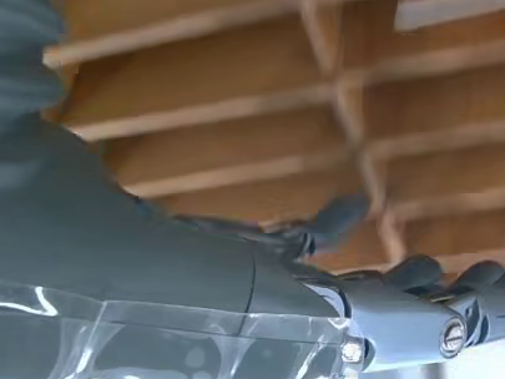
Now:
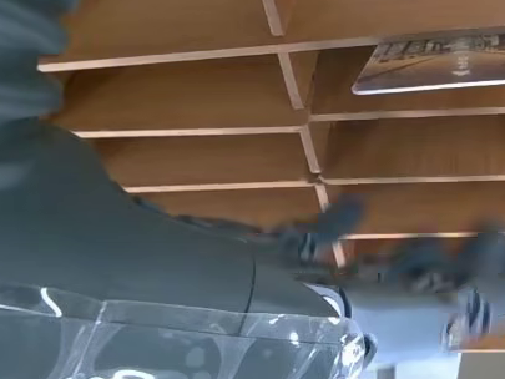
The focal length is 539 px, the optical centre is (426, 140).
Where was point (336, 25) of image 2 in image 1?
out of view
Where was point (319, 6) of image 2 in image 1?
out of view
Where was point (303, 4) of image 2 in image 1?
out of view
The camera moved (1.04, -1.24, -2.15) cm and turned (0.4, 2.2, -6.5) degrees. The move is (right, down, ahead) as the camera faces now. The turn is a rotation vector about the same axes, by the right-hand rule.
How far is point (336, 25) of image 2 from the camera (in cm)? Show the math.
In image 1: out of view, so can't triangulate
Depth: about 16.9 cm
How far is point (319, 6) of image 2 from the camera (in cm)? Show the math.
In image 1: out of view, so can't triangulate
Depth: about 17.6 cm
